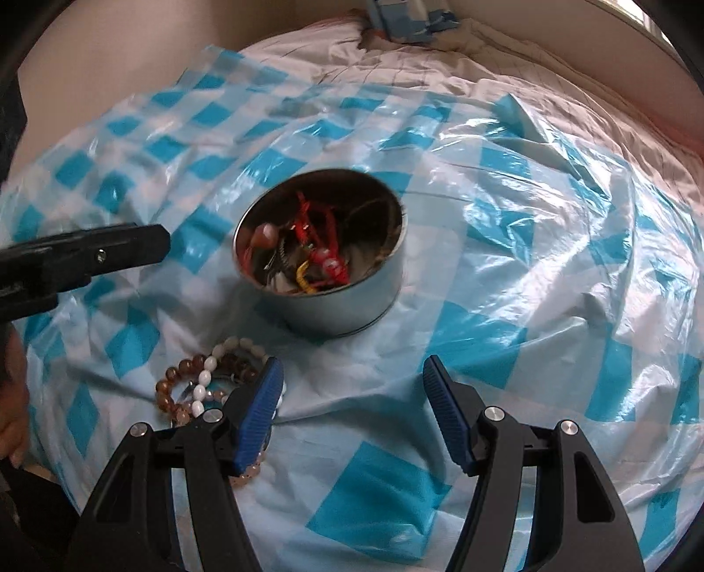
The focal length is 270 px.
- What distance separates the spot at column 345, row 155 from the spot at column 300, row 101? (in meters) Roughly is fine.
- Approximately 0.22 m.
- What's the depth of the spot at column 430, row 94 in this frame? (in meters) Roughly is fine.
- 0.35 m.
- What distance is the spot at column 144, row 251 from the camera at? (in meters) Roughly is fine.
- The spot at column 144, row 251 sits about 0.09 m away.
